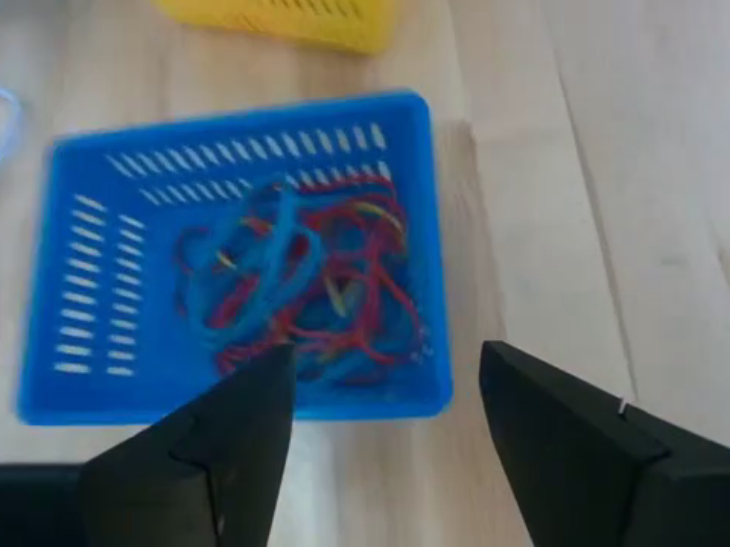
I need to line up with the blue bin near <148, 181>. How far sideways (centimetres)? Maybe 10.2 cm to the left.
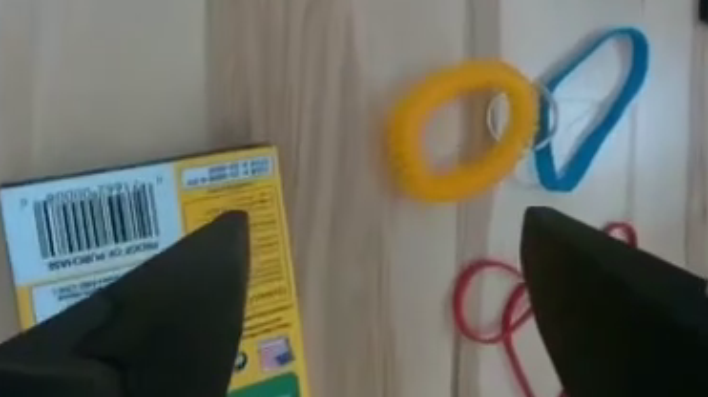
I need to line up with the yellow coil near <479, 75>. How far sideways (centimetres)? Maybe 3.7 cm to the right.
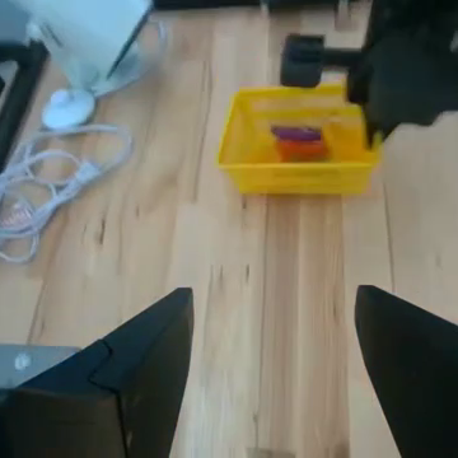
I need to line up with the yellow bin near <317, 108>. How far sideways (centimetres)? Maybe 6.8 cm to the right.
